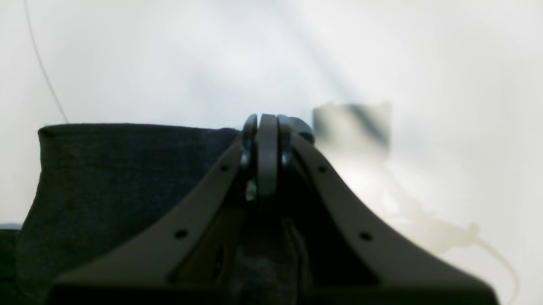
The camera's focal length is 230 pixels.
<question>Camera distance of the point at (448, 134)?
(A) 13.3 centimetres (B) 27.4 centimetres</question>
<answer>(A)</answer>
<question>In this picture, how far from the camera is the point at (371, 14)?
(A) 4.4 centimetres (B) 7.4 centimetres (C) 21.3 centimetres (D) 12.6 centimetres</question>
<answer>(D)</answer>
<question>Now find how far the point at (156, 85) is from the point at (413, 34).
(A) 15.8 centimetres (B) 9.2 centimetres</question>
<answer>(A)</answer>
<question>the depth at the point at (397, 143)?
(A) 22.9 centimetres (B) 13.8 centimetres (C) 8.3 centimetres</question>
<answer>(B)</answer>
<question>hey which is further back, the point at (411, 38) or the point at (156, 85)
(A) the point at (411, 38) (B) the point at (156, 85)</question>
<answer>(B)</answer>
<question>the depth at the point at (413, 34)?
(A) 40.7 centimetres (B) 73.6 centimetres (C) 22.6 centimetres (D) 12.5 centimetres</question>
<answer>(D)</answer>
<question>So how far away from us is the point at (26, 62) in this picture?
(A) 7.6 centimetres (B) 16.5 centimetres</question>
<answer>(B)</answer>
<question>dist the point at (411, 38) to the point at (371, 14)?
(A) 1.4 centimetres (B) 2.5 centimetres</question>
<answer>(B)</answer>
